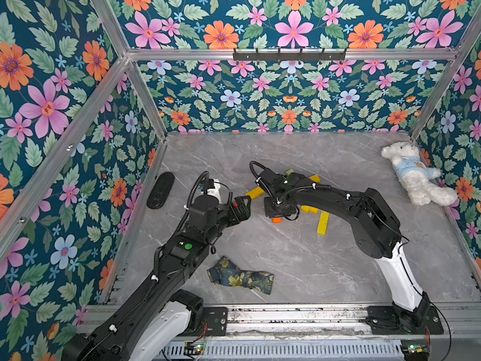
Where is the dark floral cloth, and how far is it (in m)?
(225, 272), 0.807 m
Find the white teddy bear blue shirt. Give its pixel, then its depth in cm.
(415, 177), 96.4 cm
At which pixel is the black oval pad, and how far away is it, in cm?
(163, 182), 101.9 cm
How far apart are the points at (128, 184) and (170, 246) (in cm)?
56.2
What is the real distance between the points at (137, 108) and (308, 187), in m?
0.820
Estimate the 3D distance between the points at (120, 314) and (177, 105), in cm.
86.8
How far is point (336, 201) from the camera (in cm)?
59.3
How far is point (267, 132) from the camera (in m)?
1.256
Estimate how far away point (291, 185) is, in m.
0.695
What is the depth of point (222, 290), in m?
0.808
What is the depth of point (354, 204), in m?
0.568
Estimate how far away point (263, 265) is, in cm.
85.8
